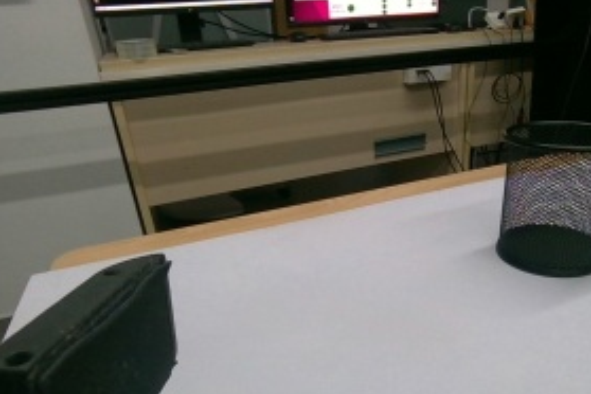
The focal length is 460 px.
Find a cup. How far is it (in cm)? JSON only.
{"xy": [564, 198], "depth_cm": 31.5}
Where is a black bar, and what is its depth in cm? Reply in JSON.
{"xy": [212, 83], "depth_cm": 105.5}
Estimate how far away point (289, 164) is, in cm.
154.4
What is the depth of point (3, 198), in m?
1.215
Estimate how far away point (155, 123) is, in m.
1.324
